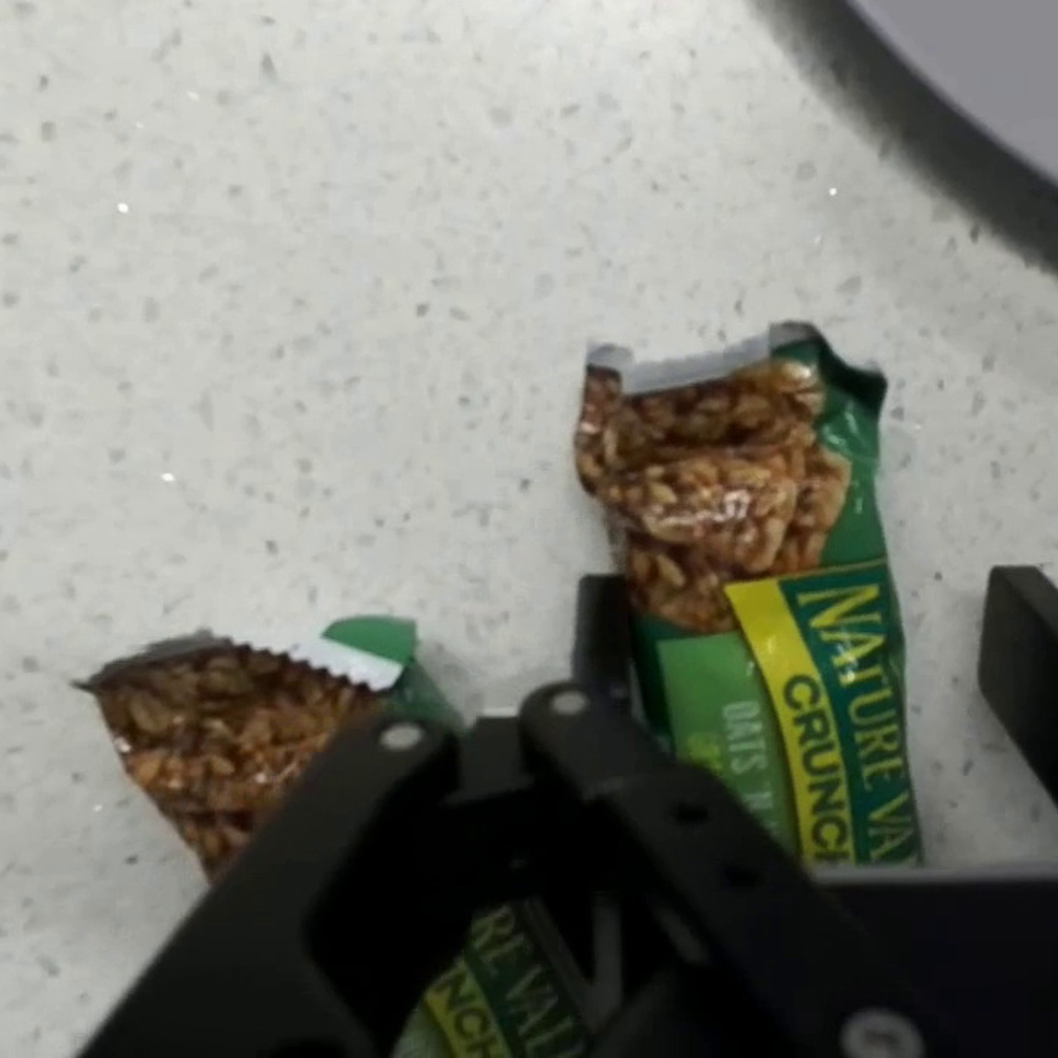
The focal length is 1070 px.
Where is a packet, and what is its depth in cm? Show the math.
Position in the image: (726, 438)
Edge pixels: (634, 609), (893, 589)
Size in the image = sqrt((893 - 634)**2 + (609 - 589)**2) = 260 px
Actual size ~ 3.8 cm
Depth = focal length * actual size / size in the image = 1070 * 3.8 / 260 = 15.6 cm
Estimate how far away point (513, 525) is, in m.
0.18
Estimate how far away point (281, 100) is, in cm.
16.9
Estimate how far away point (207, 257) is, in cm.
17.2
